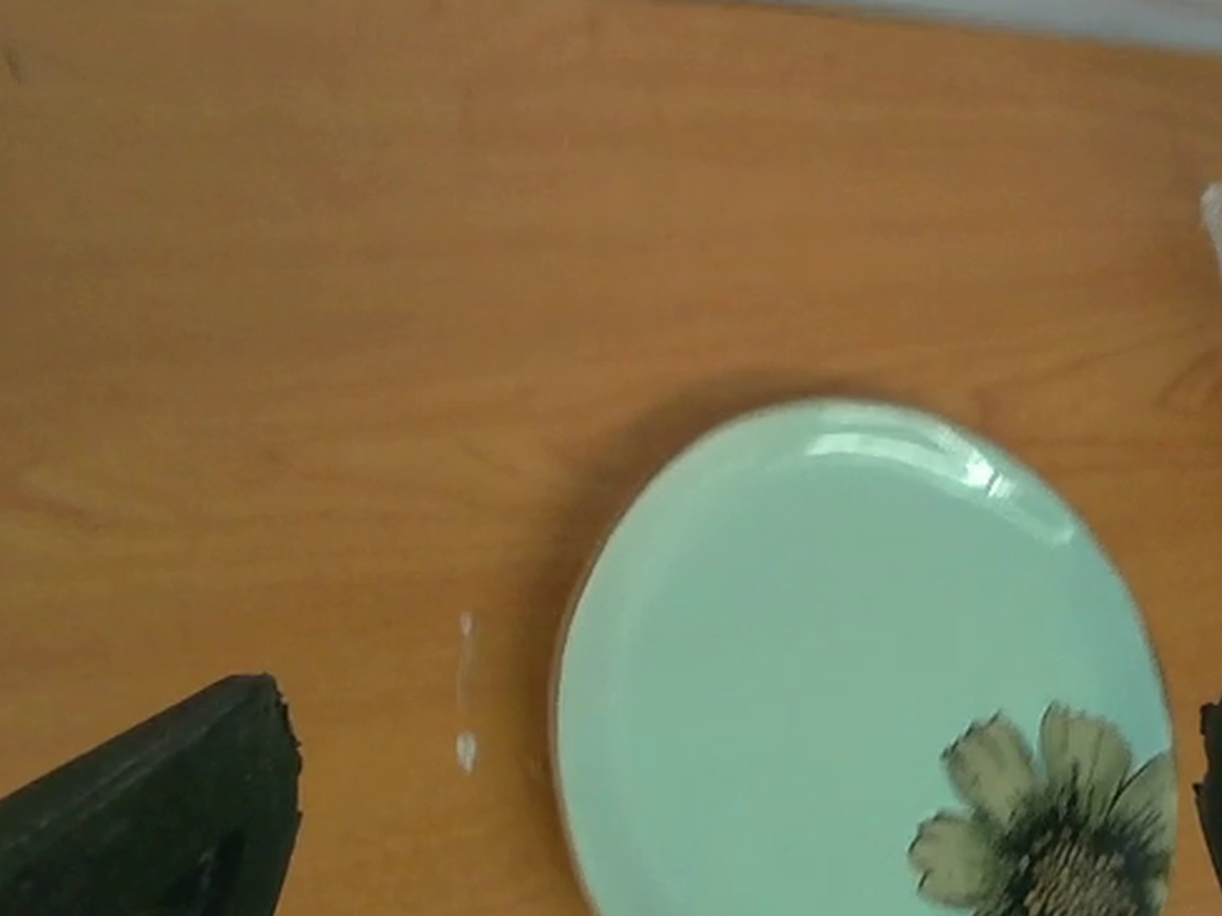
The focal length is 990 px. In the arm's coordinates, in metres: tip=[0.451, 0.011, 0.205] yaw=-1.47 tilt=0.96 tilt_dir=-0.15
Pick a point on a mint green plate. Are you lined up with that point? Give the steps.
Mint green plate: at (864, 736)
Spot straight below the gripper: (496, 834)
Gap right in the image ≈ 0.105 m
Gap up in the image ≈ 0.029 m
Image right, in the arm's axes = (cos(yaw), sin(yaw)) = (cos(-1.47), sin(-1.47)) = (0.101, -0.995)
Image up, in the arm's axes = (-sin(yaw), cos(yaw)) = (0.995, 0.101)
Move = gap right * image right + gap up * image up = 0.105 * (0.101, -0.995) + 0.029 * (0.995, 0.101) = (0.039, -0.102) m
Goal = tip + move = (0.451, 0.011) + (0.039, -0.102) = (0.490, -0.091) m
Length of the move = sqrt(0.039^2 + (-0.102)^2) = 0.109 m
Lined up (within 0.02 m)? 0.109 >= 0.02, so no
